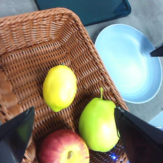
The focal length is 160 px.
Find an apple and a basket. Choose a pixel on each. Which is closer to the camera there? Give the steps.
Apple: at (64, 149), depth ≈ 22.4 cm
Basket: at (1, 61), depth ≈ 28.8 cm
Comparison: 22.4 < 28.8
Closer to the camera: apple
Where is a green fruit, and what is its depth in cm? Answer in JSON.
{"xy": [97, 123], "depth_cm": 24.7}
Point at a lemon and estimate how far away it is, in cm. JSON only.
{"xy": [59, 86], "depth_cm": 25.2}
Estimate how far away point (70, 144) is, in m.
0.229
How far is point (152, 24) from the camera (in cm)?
49.5
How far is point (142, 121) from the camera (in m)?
0.101
